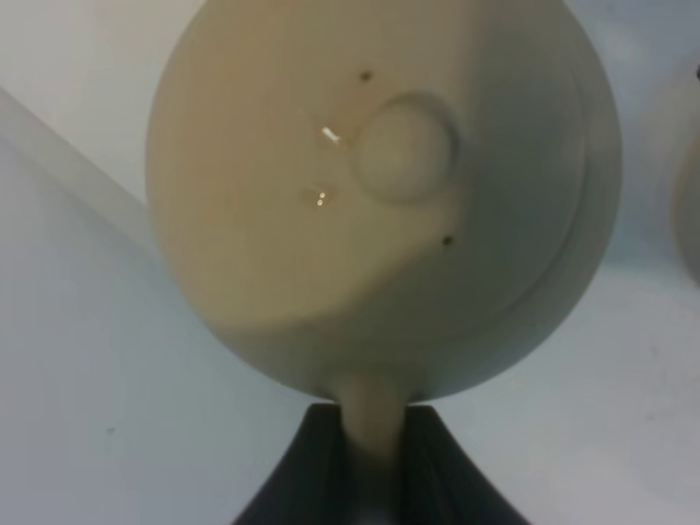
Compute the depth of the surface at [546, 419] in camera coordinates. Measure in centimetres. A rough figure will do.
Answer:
36 centimetres from the camera.
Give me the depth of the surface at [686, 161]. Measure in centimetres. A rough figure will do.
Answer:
Roughly 21 centimetres from the viewpoint.
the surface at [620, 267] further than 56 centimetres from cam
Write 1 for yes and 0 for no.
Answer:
0
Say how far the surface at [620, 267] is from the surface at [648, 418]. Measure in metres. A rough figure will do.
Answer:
0.10 metres
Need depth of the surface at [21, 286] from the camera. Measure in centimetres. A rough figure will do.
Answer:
That's 40 centimetres.
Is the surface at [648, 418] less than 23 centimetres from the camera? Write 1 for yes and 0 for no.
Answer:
0
